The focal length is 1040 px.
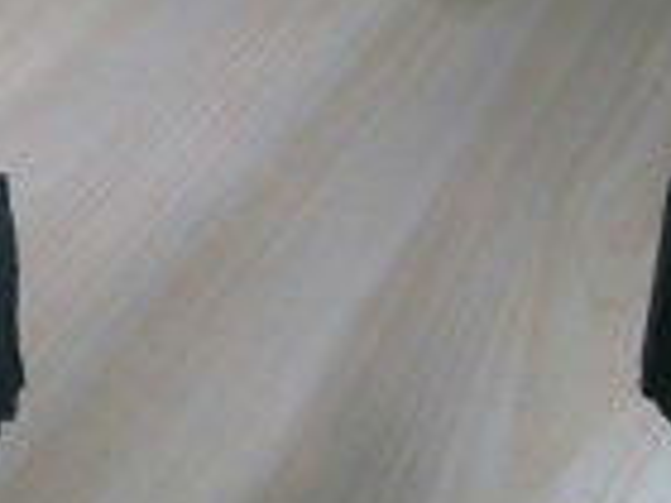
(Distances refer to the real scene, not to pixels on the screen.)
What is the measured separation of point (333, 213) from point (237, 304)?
0.091ft

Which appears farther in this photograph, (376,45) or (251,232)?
(376,45)

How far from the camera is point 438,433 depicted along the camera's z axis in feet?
0.571

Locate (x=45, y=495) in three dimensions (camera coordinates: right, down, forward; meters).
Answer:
(-0.044, 0.036, 0.155)

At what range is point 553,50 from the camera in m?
0.233

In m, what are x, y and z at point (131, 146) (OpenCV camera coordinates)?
(-0.039, -0.020, 0.196)

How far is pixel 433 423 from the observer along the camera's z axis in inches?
6.87

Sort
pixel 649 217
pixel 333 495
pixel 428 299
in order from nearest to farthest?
pixel 333 495, pixel 428 299, pixel 649 217

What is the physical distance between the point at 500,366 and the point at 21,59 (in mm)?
109

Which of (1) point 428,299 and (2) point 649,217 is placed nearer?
(1) point 428,299

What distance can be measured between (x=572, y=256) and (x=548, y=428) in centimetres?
3.7

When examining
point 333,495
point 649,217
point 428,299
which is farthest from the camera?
point 649,217

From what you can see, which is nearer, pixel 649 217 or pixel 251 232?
pixel 251 232

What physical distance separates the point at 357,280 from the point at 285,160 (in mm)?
29

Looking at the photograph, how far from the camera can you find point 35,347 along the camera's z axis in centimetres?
16.8

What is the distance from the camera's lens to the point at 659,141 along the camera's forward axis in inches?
8.75

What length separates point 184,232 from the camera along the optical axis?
0.612 feet

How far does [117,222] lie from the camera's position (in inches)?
7.29

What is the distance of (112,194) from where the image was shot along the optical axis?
0.188 meters

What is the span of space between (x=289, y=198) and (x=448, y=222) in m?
0.030

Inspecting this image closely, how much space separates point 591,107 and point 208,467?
11.6 centimetres

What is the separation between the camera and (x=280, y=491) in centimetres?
16.3

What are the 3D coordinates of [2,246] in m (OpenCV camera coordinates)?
(-0.030, 0.000, 0.091)
